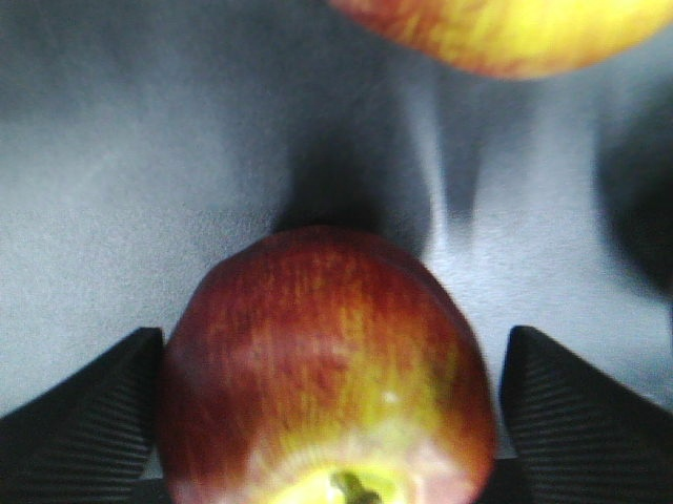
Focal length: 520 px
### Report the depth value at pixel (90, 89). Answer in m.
0.132 m

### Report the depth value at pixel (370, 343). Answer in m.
0.091 m

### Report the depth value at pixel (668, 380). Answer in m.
0.166 m

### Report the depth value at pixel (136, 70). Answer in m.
0.129 m

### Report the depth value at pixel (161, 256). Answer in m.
0.153 m

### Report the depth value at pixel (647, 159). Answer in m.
0.135 m

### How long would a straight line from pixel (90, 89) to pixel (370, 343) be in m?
0.096 m

